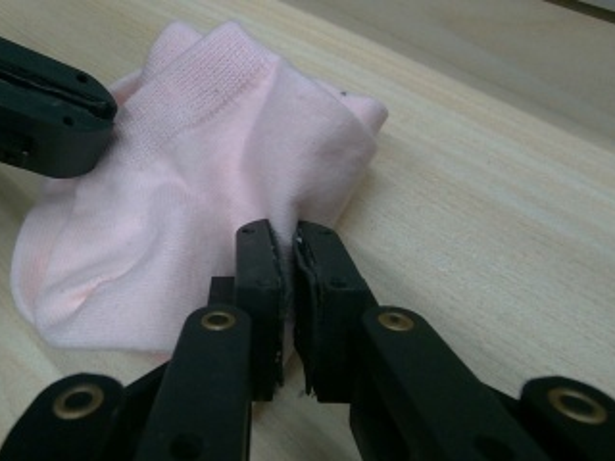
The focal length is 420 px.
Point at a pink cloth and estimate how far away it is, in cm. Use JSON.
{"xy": [243, 143], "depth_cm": 9.8}
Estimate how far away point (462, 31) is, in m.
0.140
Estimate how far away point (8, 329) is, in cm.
13.0
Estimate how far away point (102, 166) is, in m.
0.105
